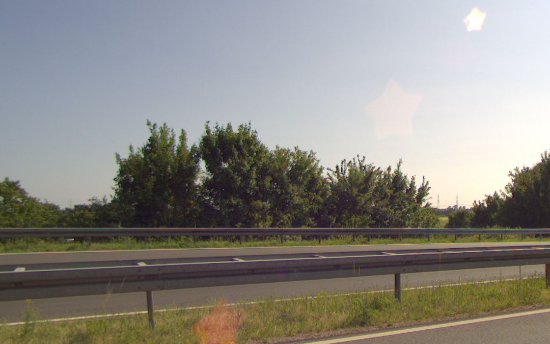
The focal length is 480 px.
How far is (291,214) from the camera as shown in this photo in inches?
1052

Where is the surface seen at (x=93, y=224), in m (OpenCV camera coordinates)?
(-8.18, 2.32, 22.92)

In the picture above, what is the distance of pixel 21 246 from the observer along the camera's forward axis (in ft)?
58.6

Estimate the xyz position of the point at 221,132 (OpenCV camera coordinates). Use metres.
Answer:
(-2.66, -1.91, 25.33)

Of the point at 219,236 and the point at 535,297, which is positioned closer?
the point at 535,297

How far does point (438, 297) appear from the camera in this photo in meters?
7.42

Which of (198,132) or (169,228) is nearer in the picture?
(169,228)

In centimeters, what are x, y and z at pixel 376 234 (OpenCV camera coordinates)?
(592, 350, 2765)

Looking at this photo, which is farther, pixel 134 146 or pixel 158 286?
pixel 134 146

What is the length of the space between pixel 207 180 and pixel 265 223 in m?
3.90

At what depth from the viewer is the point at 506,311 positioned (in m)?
6.53

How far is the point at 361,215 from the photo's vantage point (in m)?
27.9

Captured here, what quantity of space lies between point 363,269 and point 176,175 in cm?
1790

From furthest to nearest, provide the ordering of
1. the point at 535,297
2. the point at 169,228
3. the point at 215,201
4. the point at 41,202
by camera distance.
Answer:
1. the point at 215,201
2. the point at 41,202
3. the point at 169,228
4. the point at 535,297

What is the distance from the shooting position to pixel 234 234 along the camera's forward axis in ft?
82.8

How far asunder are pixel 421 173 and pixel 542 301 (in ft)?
87.9

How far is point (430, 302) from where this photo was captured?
7.21m

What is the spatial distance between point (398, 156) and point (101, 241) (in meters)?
19.7

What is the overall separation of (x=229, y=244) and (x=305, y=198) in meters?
7.79

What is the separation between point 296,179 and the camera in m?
27.3

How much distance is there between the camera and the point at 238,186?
25236 millimetres

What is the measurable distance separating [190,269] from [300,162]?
70.0ft

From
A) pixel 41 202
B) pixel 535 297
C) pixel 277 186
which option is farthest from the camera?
pixel 277 186
